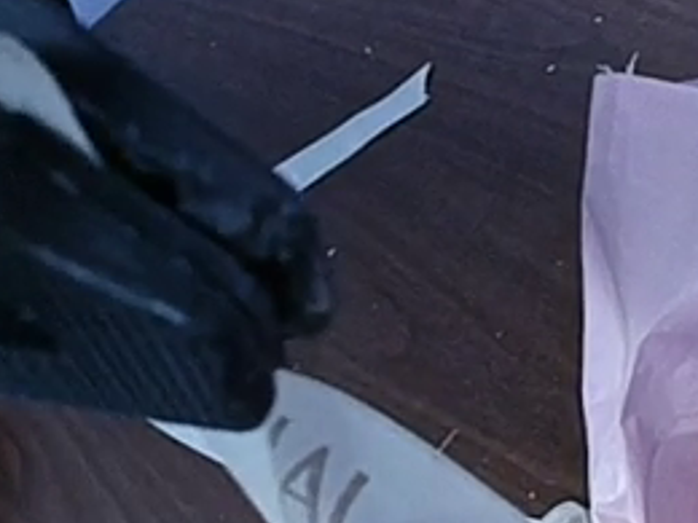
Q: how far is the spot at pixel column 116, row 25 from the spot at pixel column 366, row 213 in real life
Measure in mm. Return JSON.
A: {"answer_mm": 338}
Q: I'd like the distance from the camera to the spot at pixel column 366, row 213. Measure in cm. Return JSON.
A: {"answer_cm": 47.4}
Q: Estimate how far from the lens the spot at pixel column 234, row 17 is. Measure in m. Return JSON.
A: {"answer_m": 0.635}
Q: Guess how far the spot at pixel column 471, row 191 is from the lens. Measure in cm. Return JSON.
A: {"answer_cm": 45.4}
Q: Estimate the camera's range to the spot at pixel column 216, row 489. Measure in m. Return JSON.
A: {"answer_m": 0.409}
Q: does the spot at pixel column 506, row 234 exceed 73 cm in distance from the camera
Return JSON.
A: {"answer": false}
